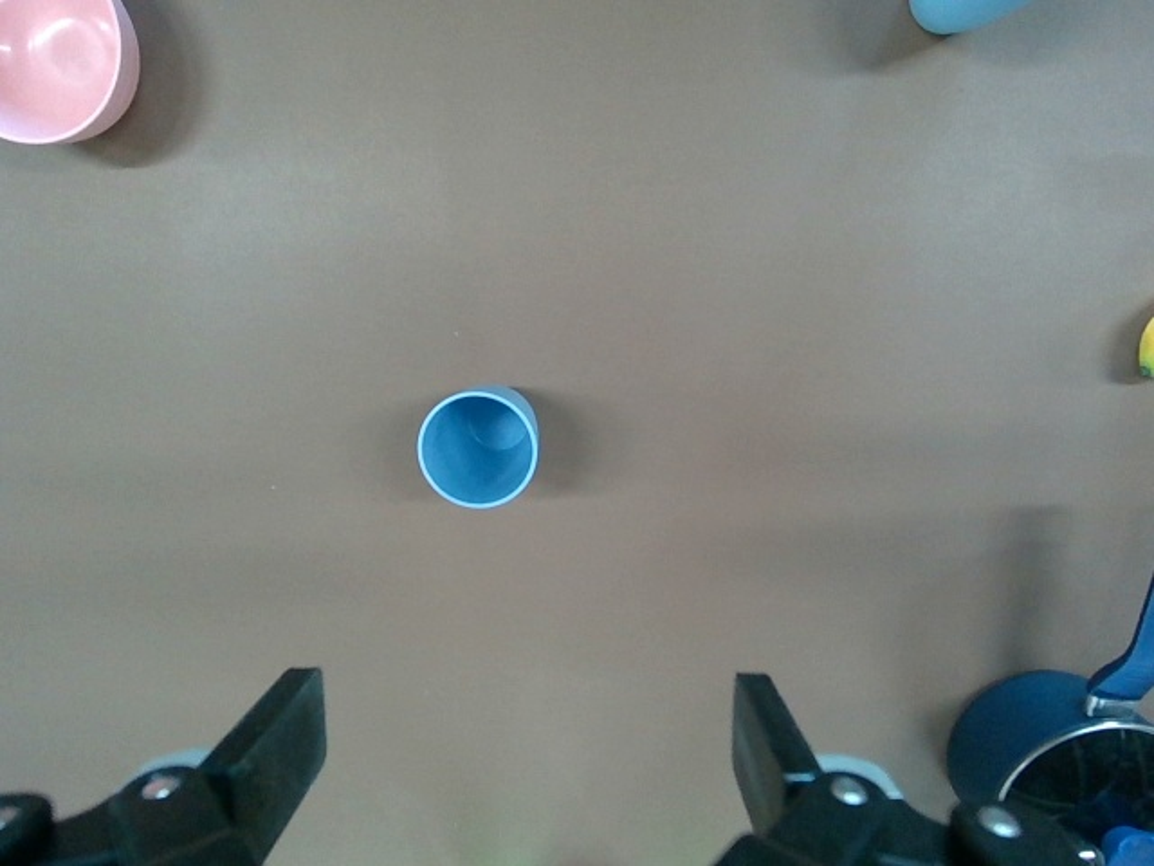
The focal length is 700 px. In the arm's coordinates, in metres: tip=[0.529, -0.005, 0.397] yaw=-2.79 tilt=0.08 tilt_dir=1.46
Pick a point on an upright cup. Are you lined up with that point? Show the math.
Upright cup: at (478, 450)
Spot straight below the gripper: (579, 418)
Error right in the image ≈ -0.077 m
Error up in the image ≈ -0.020 m
Image right, in the arm's axes = (cos(yaw), sin(yaw)) = (cos(-2.79), sin(-2.79)) = (-0.939, -0.344)
Image up, in the arm's axes = (-sin(yaw), cos(yaw)) = (0.344, -0.939)
Move = error right × image right + error up × image up = -0.077 × (-0.939, -0.344) + (-0.020) × (0.344, -0.939) = (0.065, 0.045) m
Goal = tip + move = (0.529, -0.005) + (0.065, 0.045) = (0.594, 0.040) m
Distance to move = √(0.065² + 0.045²) = 0.079 m
Lined up (within 0.02 m)? 0.079 ≥ 0.02, so no
